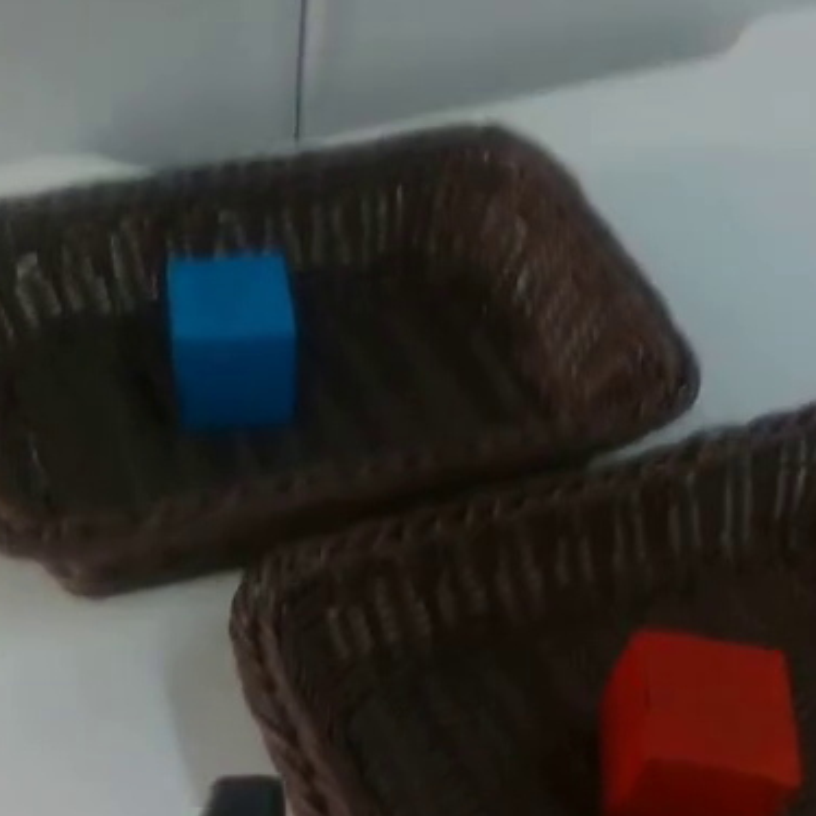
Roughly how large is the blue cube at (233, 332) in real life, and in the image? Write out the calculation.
True span ≈ 7.0 cm
Edge pixels: (229, 257), (238, 427)
Apparent span = √((238 − 229)² + (427 − 257)²) = 170 px
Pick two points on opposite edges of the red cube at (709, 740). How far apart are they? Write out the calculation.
True span ≈ 6.7 cm
Edge pixels: (600, 723), (800, 755)
Apparent span = √((800 − 600)² + (755 − 723)²) = 203 px
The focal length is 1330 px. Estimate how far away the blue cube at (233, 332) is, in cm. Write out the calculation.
Depth = focal length × true span ÷ apparent span = 1330 × 7.0 ÷ 170 = 54.8 cm
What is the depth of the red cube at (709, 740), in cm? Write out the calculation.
Depth = focal length × true span ÷ apparent span = 1330 × 6.7 ÷ 203 = 43.9 cm
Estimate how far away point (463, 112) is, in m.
0.76
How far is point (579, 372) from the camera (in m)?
0.57
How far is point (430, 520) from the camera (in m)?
0.48
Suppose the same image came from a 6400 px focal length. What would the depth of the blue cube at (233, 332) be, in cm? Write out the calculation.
Depth = focal length × true span ÷ apparent span = 6400 × 7.0 ÷ 170 = 263.5 cm
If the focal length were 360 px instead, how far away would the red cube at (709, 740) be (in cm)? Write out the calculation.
Depth = focal length × true span ÷ apparent span = 360 × 6.7 ÷ 203 = 11.9 cm
